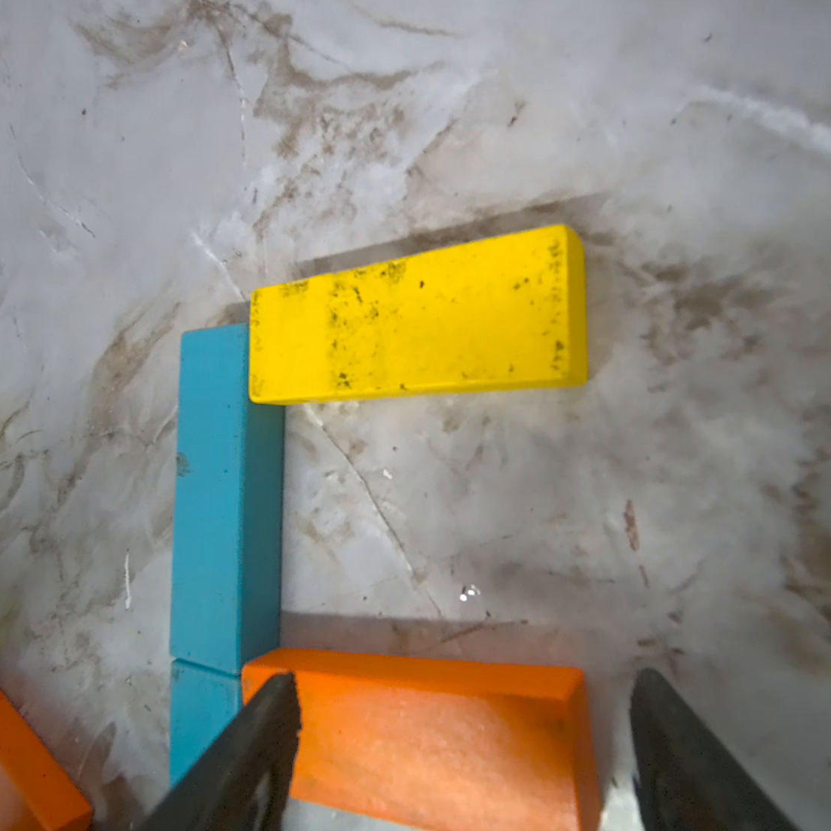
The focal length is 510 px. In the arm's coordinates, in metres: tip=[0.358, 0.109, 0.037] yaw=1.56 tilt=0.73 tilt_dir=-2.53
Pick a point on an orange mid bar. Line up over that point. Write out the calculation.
Orange mid bar: at (442, 746)
Where the gripper would land: (488, 683)
Gap right in the picture ≈ -0.011 m
Gap up in the picture ≈ -0.014 m
Picture right, in the arm's axes = (cos(yaw), sin(yaw)) = (cos(1.56), sin(1.56)) = (0.011, 1.000)
Picture up, in the arm's axes = (-sin(yaw), cos(yaw)) = (-1.000, 0.011)
Move = gap right × picture right + gap up × picture up = -0.011 × (0.011, 1.000) + (-0.014) × (-1.000, 0.011) = (0.014, -0.011) m
Goal = tip + move = (0.358, 0.109) + (0.014, -0.011) = (0.372, 0.098) m
Length of the move = √(0.014² + (-0.011)²) = 0.018 m
Lined up to begin with (within 0.02 m)? 0.018 < 0.02, so yes
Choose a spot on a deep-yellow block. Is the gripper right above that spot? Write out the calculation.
Deep-yellow block: at (467, 318)
Where the gripper would land: (488, 683)
Gap right in the picture ≈ -0.004 m
Gap up in the picture ≈ 0.070 m
Picture right, in the arm's axes = (cos(yaw), sin(yaw)) = (cos(1.56), sin(1.56)) = (0.011, 1.000)
Picture up, in the arm's axes = (-sin(yaw), cos(yaw)) = (-1.000, 0.011)
Move = gap right × picture right + gap up × picture up = -0.004 × (0.011, 1.000) + 0.070 × (-1.000, 0.011) = (-0.070, -0.003) m
Goal = tip + move = (0.358, 0.109) + (-0.070, -0.003) = (0.288, 0.106) m
Length of the move = √((-0.070)² + (-0.003)²) = 0.070 m
Lined up (within 0.02 m)? 0.070 ≥ 0.02, so no
